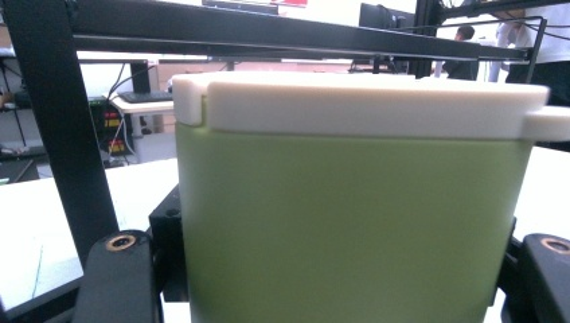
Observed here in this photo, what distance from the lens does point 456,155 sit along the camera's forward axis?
0.037m

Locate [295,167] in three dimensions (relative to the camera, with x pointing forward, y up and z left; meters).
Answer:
(0.037, -0.001, -0.001)

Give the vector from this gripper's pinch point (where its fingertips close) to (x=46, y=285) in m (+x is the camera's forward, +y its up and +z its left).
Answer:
(0.063, -0.068, 0.155)

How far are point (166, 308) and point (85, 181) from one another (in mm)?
94

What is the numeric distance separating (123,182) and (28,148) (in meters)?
2.774

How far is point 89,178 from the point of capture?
10.3 centimetres

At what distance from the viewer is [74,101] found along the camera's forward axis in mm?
95

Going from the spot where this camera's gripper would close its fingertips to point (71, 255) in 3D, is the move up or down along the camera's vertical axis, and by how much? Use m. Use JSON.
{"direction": "down", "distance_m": 0.059}

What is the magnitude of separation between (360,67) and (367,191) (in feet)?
6.914

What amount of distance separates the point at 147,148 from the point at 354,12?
298.4 cm

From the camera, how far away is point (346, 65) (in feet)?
9.976

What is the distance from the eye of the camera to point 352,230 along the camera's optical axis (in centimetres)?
4.0

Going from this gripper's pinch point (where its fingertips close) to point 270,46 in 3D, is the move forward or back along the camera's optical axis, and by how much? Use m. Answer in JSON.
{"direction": "forward", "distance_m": 0.025}

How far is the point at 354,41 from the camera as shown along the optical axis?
0.169 m

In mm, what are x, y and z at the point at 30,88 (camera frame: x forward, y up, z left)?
(89, 23, 78)

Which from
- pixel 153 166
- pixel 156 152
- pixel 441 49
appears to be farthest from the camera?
pixel 156 152

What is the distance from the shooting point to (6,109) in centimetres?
213.0

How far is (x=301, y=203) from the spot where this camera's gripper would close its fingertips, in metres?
0.075

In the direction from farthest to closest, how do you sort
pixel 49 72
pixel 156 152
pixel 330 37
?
pixel 156 152, pixel 330 37, pixel 49 72

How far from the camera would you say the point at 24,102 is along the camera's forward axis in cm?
214.3

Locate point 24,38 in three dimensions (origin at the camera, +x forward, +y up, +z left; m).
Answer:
(0.085, 0.036, 0.076)

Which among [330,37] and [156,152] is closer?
[330,37]

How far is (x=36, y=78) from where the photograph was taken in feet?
0.291

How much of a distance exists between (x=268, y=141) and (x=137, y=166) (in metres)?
0.393

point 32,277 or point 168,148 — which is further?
point 168,148

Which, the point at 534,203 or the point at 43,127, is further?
the point at 534,203

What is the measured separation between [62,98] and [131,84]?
1.700 metres
